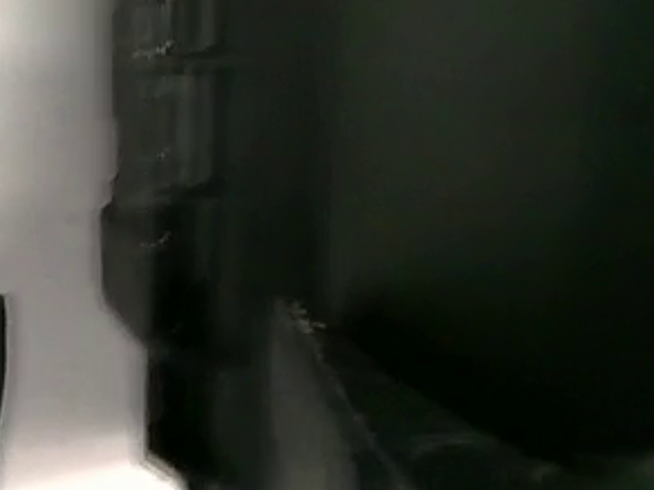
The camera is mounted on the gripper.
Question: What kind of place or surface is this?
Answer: The setting can't be made out, because most of the view is very dark and too close up.

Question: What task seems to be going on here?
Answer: No task can be made out, since the view is mostly dark, blurry surfaces.

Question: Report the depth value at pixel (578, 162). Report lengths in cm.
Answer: Around 10.7cm

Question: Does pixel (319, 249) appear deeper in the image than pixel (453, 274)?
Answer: Yep

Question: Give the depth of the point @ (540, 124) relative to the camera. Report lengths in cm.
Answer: Around 11.0cm

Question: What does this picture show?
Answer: It is a dim, blurry close-up of dark, hard-to-identify surfaces with a stepped edge, next to a pale grey-white area on the left.

